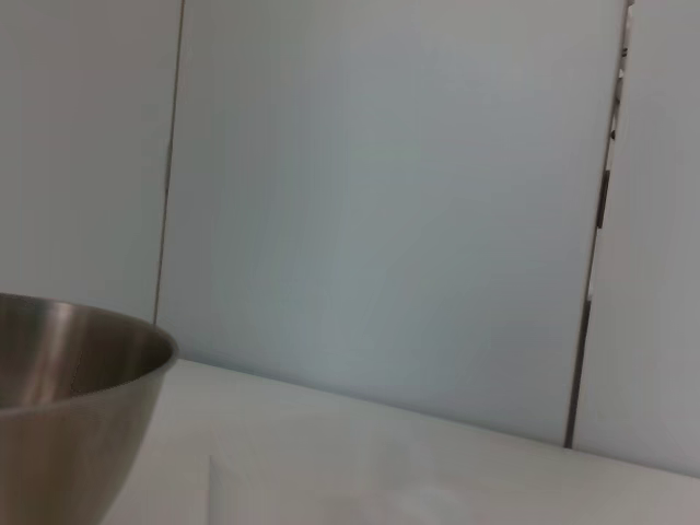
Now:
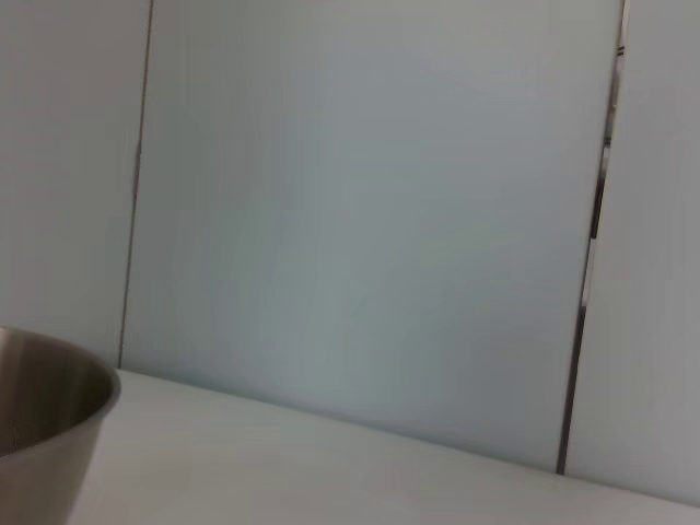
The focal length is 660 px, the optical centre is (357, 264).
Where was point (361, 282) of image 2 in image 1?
[380, 271]
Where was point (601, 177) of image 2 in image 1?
[606, 170]
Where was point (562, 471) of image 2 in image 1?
[570, 445]
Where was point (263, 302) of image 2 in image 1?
[287, 290]
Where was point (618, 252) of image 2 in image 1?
[622, 239]
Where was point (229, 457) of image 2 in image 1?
[261, 429]
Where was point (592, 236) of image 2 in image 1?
[598, 225]
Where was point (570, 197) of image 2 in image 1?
[577, 189]
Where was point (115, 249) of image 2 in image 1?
[148, 242]
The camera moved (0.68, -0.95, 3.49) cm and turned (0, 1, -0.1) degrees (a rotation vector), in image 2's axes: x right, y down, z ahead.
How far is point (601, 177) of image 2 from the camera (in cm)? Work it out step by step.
Same point in image 1: (606, 170)
Lens distortion: small
Without the rotation = (606, 170) rotated by (0, -1, 0.1) degrees = (593, 171)
Parallax in x = 593 − 601 = -8 px, too small to triangulate
Depth by eye ≈ 45.9 cm
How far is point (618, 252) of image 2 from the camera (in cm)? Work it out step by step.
Same point in image 1: (622, 239)
Lens distortion: small
Without the rotation = (622, 239) rotated by (0, -1, 0.1) degrees = (609, 240)
Parallax in y = 240 − 252 = -12 px
Pixels from centre = 240 − 264 = -24 px
Depth = (focal length × move down − pixels from centre × move ahead) / parallax = (660 × (-0.95) − (-24) × 3.49) / (-12) = (-627 − (-83.76)) / (-12) = -543.24 / (-12) = 45.3 cm
